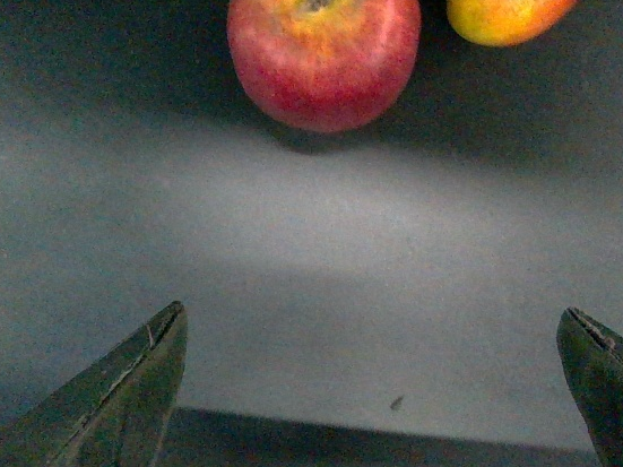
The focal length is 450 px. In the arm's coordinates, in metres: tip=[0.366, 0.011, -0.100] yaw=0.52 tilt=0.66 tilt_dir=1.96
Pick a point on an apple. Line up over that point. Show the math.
Apple: pixel (322, 29)
Where the gripper would land: (324, 298)
Gap right in the image ≈ -0.008 m
Gap up in the image ≈ 0.095 m
Image right, in the arm's axes = (cos(yaw), sin(yaw)) = (cos(0.52), sin(0.52)) = (0.868, 0.497)
Image up, in the arm's axes = (-sin(yaw), cos(yaw)) = (-0.497, 0.868)
Move = gap right × image right + gap up × image up = -0.008 × (0.868, 0.497) + 0.095 × (-0.497, 0.868) = (-0.054, 0.078) m
Target = tip + move = (0.366, 0.011) + (-0.054, 0.078) = (0.312, 0.089) m
Length of the move = √((-0.054)² + 0.078²) = 0.095 m
Lined up to begin with (within 0.02 m)? 0.095 ≥ 0.02, so no
